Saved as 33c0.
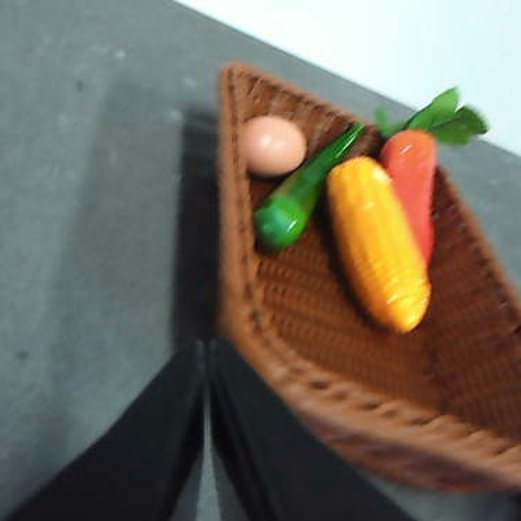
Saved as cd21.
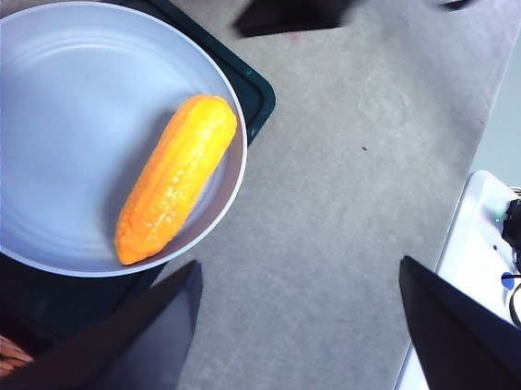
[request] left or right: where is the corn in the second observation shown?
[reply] left
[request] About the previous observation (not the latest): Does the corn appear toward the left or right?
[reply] right
